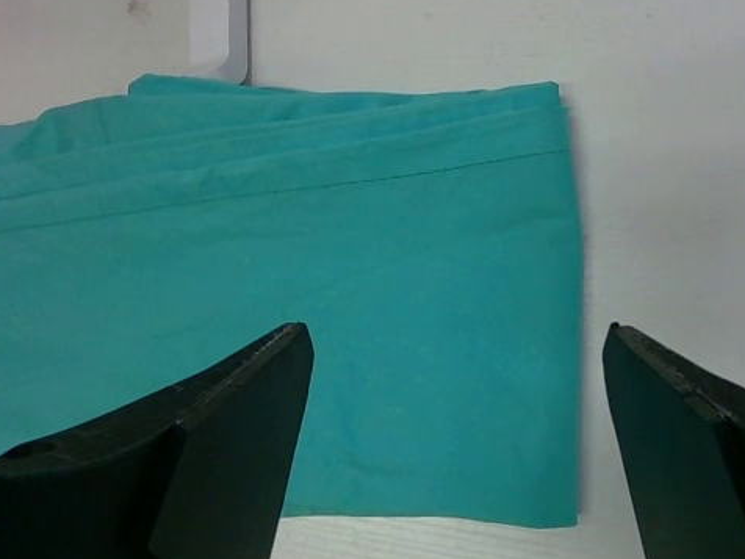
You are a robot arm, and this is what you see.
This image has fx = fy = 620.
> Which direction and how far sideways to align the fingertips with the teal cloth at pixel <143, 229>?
Left 18.3 centimeters
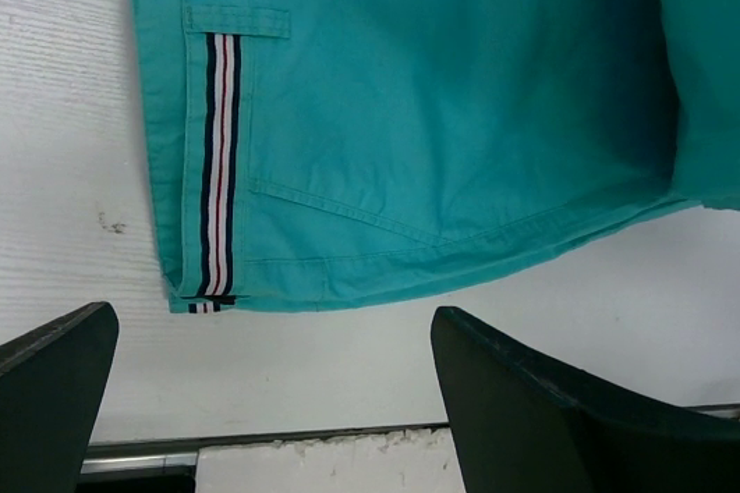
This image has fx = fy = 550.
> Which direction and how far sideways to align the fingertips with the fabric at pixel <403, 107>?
Right 7.2 centimeters
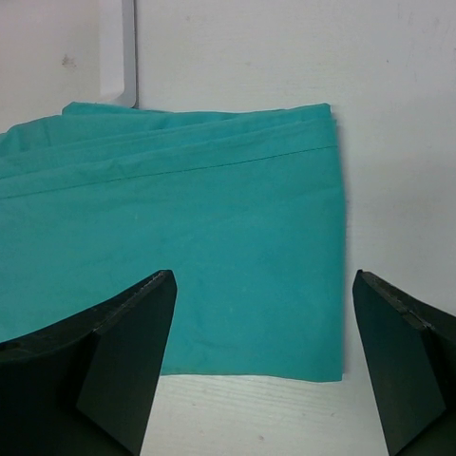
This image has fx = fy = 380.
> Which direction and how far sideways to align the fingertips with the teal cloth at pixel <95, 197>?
Left 15.7 centimeters
